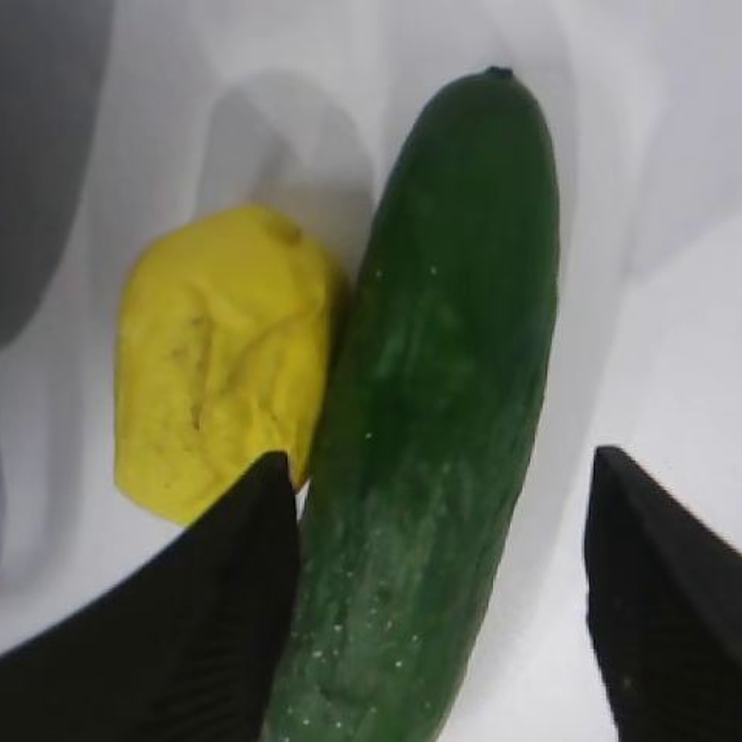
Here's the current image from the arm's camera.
Q1. To push the yellow lemon toward the gripper, which side of it should your hand go on, right or left, as seen from the camera?
A1. Left

Q2. If a box is put right beside the cucumber on its right-hand side in the picture, is it horizontally closer to the yellow lemon than the cucumber is?
A2. No

